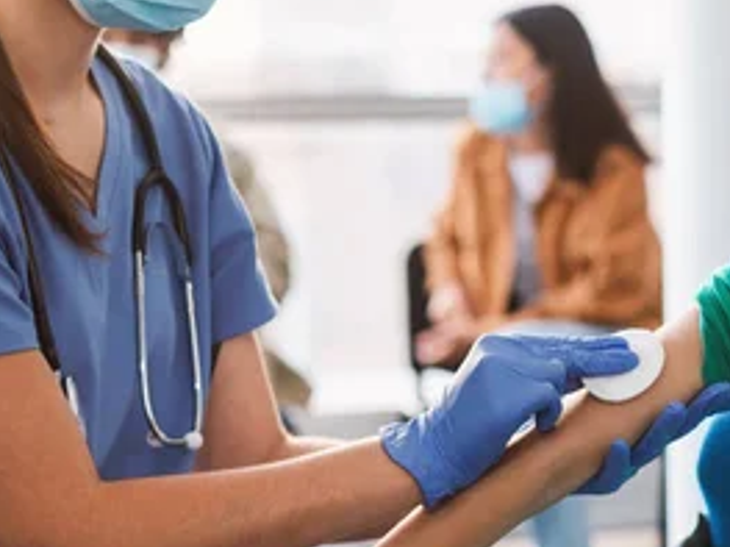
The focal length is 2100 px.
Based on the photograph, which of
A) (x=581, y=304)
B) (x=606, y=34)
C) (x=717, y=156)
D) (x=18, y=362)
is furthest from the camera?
(x=606, y=34)

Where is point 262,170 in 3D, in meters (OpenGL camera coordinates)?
(-0.24, 0.24, -4.90)

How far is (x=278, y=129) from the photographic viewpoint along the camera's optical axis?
492 cm

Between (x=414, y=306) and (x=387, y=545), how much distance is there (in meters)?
2.89

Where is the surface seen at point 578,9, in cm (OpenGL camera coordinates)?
(51, 63, -500)

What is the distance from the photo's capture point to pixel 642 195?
4333 mm

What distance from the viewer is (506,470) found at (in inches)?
60.5

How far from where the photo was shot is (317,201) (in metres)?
4.93

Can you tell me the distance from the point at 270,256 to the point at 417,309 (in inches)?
16.0

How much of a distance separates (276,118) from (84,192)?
3424 millimetres

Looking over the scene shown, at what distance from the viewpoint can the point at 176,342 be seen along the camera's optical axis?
5.05 ft

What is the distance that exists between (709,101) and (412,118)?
274 centimetres

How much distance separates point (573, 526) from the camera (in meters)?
4.15

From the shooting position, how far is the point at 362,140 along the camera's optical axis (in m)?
4.96

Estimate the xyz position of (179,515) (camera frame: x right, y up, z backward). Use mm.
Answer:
(-122, -159, -1387)

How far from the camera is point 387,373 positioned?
5012mm

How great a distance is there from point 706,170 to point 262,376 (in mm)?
772

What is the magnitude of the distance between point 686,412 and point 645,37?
3608 millimetres

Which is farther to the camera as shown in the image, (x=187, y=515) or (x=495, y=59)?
(x=495, y=59)

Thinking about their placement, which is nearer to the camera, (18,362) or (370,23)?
(18,362)

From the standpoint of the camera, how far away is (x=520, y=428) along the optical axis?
1525 millimetres

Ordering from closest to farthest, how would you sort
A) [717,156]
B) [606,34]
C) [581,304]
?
[717,156], [581,304], [606,34]
